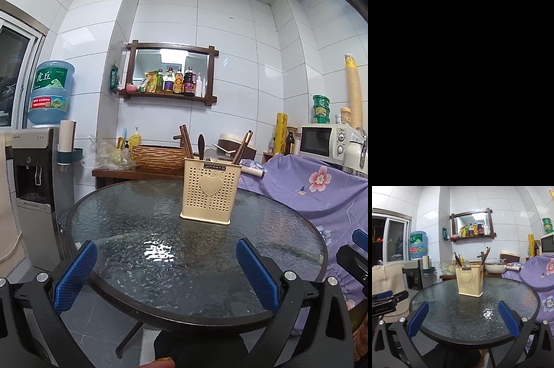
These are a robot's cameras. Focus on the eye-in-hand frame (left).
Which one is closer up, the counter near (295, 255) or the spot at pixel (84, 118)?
The counter near (295, 255) is the nearer one.
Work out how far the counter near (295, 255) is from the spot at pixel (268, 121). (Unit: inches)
They're about 56.0 in apart.
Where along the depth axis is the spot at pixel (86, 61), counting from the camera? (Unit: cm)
The depth is 79.1 cm.
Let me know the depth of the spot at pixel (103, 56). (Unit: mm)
Maybe 798 mm.
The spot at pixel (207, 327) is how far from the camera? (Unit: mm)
Close to 152 mm.
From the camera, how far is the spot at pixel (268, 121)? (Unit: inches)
Roughly 55.1 in from the viewpoint.
